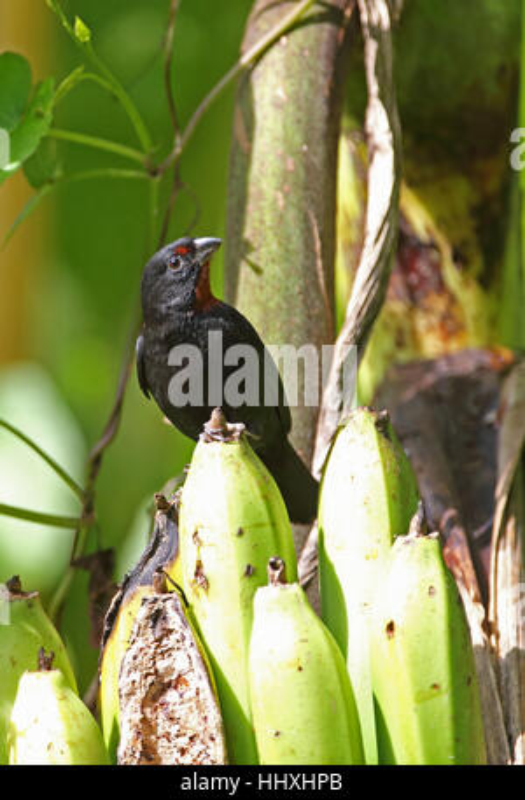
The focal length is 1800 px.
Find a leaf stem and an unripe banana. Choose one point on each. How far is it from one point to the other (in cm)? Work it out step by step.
Leaf stem: at (98, 144), depth ~ 81.7 cm
Unripe banana: at (230, 561), depth ~ 62.9 cm
Difference in the image plane ~ 18.4 cm
Depth difference = 81.7 - 62.9 = 18.8 cm
Straight-line distance = sqrt(difference in the image plane**2 + depth difference**2) = sqrt(18.4**2 + 18.8**2) = 26.3 cm
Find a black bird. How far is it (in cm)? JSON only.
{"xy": [189, 328], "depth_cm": 78.7}
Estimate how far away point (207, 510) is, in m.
0.633
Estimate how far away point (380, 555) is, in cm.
65.3
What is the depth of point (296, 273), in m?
0.812
